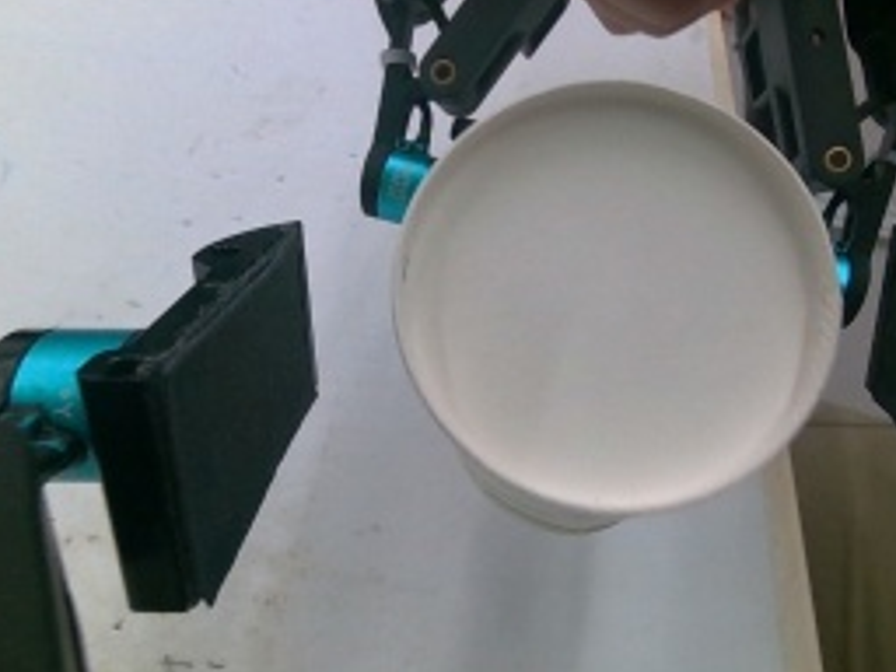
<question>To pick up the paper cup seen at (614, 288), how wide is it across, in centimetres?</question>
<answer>5.1 cm.</answer>
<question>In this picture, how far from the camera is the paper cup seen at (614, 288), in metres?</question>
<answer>0.090 m.</answer>
